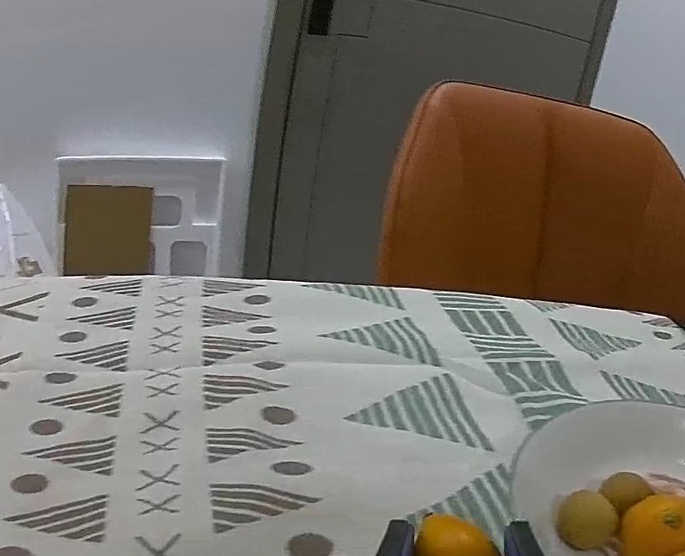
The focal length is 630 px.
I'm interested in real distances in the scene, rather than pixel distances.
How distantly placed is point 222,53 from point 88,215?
530mm

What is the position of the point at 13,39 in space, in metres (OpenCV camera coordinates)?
(-0.888, -0.656, 1.408)

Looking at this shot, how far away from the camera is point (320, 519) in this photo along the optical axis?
25.2 cm

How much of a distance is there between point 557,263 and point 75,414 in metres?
0.643

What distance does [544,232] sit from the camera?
30.57 inches

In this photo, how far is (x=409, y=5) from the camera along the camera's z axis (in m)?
1.512

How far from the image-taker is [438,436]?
31.7 centimetres

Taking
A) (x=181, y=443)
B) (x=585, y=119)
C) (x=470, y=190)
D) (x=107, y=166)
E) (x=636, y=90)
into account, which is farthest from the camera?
(x=107, y=166)

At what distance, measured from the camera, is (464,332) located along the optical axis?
43.3 centimetres

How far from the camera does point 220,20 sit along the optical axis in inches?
58.28

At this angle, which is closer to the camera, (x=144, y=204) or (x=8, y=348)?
(x=8, y=348)

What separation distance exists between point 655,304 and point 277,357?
1.960 ft

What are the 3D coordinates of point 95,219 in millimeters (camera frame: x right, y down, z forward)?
(-655, -171, 1566)

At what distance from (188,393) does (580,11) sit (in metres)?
1.632

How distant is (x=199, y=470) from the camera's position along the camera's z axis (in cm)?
27.1

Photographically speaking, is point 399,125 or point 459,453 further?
point 399,125

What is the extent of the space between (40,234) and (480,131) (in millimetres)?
1334

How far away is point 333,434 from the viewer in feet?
1.020

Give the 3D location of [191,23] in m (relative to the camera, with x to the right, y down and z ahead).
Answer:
(-0.401, -0.650, 1.474)

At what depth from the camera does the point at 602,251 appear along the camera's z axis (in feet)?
2.549

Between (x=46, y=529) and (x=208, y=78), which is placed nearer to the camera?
(x=46, y=529)

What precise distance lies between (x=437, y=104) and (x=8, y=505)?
0.602 metres

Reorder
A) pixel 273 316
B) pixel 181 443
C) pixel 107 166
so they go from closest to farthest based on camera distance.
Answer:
pixel 181 443 → pixel 273 316 → pixel 107 166
